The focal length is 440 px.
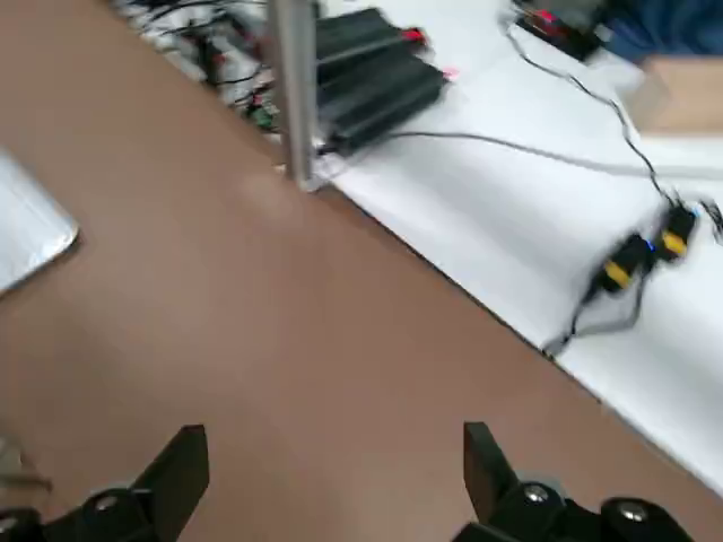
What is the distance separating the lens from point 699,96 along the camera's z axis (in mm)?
781

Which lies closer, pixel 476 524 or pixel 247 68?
pixel 476 524

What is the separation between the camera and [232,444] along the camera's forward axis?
0.507 m

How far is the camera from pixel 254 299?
1.959 feet

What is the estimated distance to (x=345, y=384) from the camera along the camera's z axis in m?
0.550

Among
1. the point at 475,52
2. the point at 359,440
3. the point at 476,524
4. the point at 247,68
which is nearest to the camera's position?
the point at 476,524

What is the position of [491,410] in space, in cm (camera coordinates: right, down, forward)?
(16.1, 17.2, 54.6)

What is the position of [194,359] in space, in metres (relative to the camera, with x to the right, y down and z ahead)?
(-0.213, 0.110, 0.552)

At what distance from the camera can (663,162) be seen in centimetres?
78.9

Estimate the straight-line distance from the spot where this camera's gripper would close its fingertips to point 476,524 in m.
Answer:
0.081

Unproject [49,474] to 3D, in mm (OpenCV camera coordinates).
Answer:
(-347, 223, 480)

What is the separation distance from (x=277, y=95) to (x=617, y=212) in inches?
22.52

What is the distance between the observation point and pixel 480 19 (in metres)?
0.970

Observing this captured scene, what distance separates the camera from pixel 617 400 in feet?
1.846

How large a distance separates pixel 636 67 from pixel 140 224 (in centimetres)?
102.3

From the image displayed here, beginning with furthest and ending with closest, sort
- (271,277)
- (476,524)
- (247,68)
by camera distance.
(247,68) > (271,277) > (476,524)

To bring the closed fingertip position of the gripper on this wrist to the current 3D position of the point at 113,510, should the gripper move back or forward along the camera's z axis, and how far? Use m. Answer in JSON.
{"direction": "back", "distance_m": 0.063}

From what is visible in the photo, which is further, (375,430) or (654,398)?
(654,398)

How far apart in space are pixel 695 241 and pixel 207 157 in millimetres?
803

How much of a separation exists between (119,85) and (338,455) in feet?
2.429

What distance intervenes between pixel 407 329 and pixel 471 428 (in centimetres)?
45.8

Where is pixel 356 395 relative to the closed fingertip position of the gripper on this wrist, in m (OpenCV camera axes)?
(0.000, 0.098, 0.388)

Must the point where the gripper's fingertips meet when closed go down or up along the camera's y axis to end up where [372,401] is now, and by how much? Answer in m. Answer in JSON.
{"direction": "down", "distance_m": 0.105}

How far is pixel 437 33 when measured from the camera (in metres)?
0.936

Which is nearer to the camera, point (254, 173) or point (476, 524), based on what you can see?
point (476, 524)

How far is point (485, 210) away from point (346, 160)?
9.62 inches

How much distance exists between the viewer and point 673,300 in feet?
2.109
